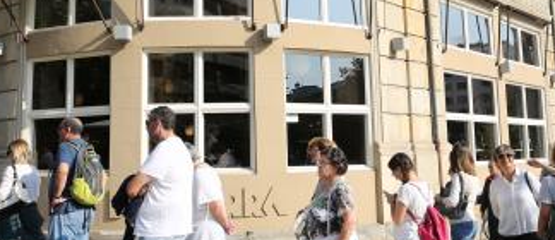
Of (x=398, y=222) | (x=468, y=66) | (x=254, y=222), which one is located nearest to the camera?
(x=398, y=222)

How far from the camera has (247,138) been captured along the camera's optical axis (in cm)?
915

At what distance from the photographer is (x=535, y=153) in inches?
600

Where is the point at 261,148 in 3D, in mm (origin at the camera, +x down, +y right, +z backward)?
(481, -289, -8976)

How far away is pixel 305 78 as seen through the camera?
31.7ft

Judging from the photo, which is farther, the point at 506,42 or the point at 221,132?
the point at 506,42

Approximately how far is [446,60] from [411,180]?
25.0 feet

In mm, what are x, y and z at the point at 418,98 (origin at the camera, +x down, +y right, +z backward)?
(-401, 2762, -10924)

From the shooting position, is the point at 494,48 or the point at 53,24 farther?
the point at 494,48

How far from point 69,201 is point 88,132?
453 centimetres

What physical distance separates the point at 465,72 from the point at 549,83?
4.68 metres

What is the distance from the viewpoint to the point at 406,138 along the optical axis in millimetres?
10486

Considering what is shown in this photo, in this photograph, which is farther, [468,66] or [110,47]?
[468,66]

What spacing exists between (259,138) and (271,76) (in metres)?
1.07

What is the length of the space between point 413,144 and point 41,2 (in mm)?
7475

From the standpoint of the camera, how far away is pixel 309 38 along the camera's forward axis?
9.59 m

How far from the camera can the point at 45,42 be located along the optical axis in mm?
9610

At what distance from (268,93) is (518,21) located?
909 centimetres

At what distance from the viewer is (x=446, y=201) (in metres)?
5.30

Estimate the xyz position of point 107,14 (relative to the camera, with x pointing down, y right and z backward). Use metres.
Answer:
(-1.81, -2.97, -9.38)

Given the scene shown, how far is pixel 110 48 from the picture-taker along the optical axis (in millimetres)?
9098

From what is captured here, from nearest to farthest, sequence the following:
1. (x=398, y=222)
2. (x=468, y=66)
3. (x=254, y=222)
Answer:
1. (x=398, y=222)
2. (x=254, y=222)
3. (x=468, y=66)

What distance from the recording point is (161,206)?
3862 millimetres
